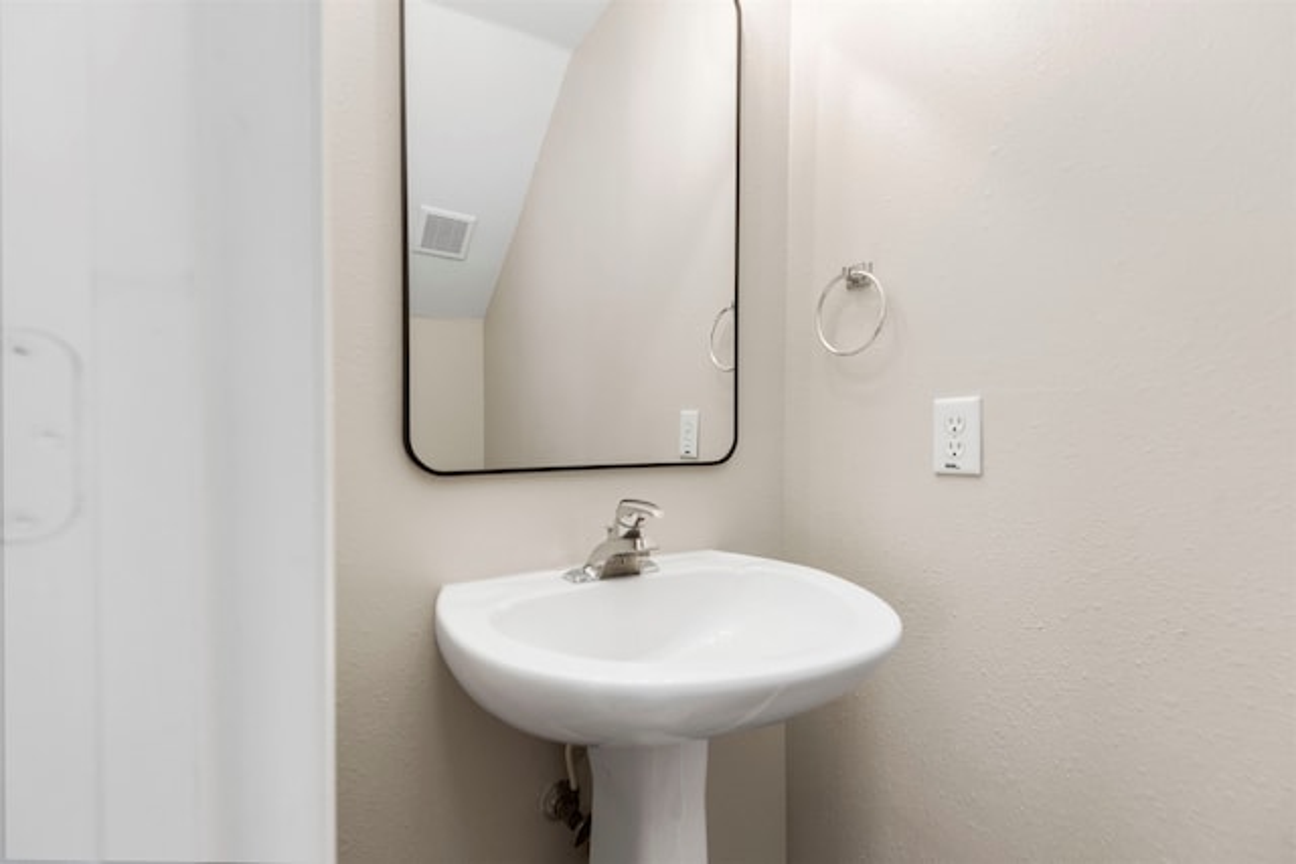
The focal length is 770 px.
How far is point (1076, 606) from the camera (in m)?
0.965
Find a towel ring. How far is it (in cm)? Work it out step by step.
Pixel: (851, 282)
Endpoints: (833, 353), (867, 264)
Apparent span = √((867 - 833)² + (353 - 264)²) = 95 px
True span ≈ 15.2 cm
Depth = focal length · true span / apparent span = 770 · 15.2 / 95 = 123.2 cm
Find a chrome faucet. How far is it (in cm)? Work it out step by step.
Pixel: (620, 545)
Endpoints: (588, 581), (655, 504)
Apparent span = √((655 - 588)² + (581 - 504)²) = 102 px
True span ≈ 14.8 cm
Depth = focal length · true span / apparent span = 770 · 14.8 / 102 = 111.7 cm
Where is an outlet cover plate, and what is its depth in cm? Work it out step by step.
Pixel: (956, 436)
Endpoints: (956, 397), (956, 472)
Apparent span = 472 - 397 = 75 px
True span ≈ 10.6 cm
Depth = focal length · true span / apparent span = 770 · 10.6 / 75 = 108.8 cm
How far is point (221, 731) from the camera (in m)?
0.408
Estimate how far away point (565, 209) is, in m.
1.179
